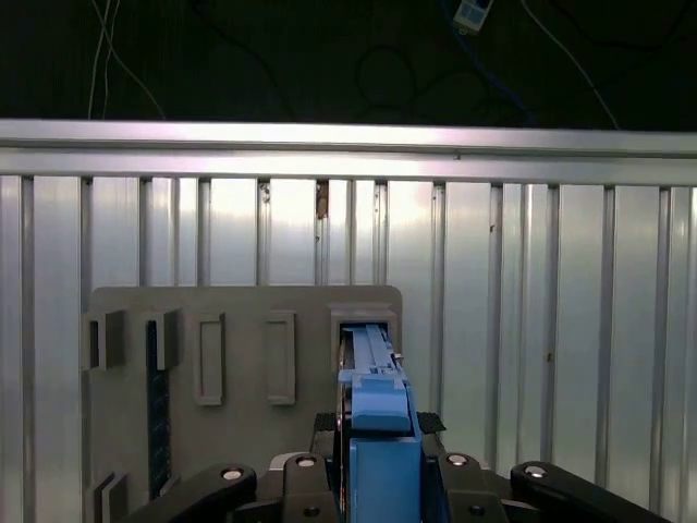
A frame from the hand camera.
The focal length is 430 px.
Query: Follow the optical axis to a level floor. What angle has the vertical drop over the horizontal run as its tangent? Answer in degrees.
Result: Roughly 89 deg
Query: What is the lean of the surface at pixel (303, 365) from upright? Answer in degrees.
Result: Roughly 87 deg
